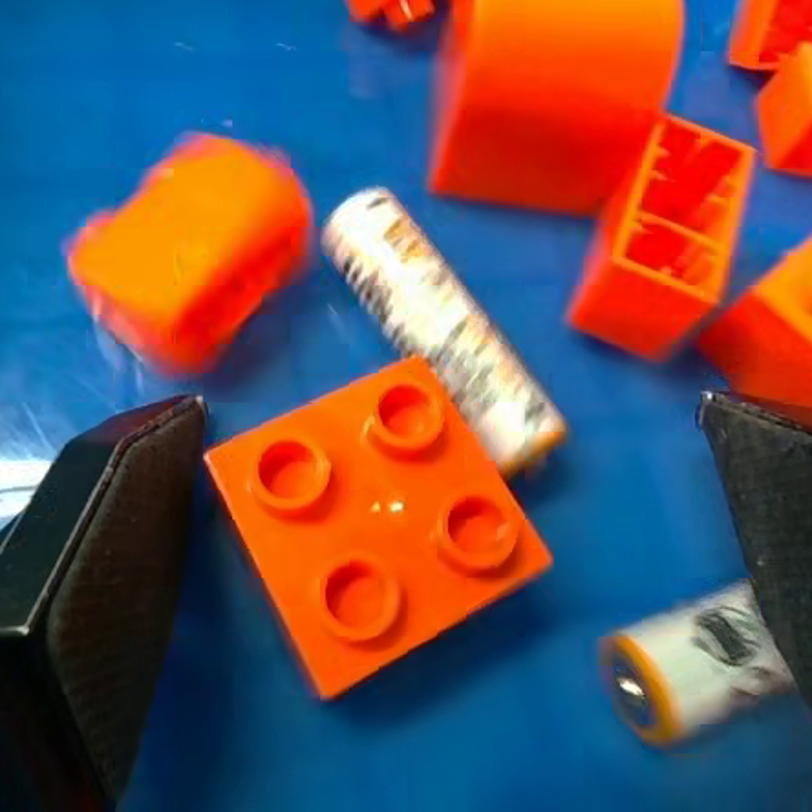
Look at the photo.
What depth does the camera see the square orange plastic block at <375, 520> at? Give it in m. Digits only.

0.087

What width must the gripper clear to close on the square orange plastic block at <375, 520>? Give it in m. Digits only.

0.032

